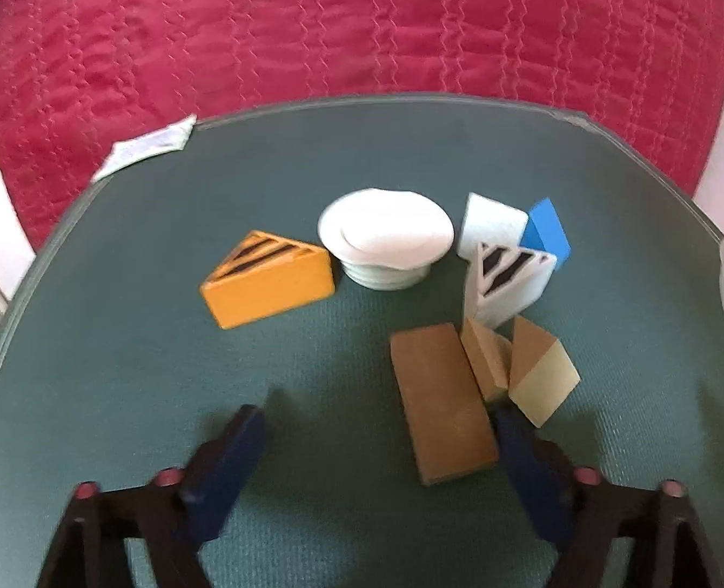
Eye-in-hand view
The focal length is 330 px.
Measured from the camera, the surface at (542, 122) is 362 millimeters away.
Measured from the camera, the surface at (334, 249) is 153 millimeters away.
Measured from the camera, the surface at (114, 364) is 139 millimeters away.
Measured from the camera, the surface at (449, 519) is 92 millimeters away.
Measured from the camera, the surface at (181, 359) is 141 millimeters away.
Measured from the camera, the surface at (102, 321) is 159 millimeters away.
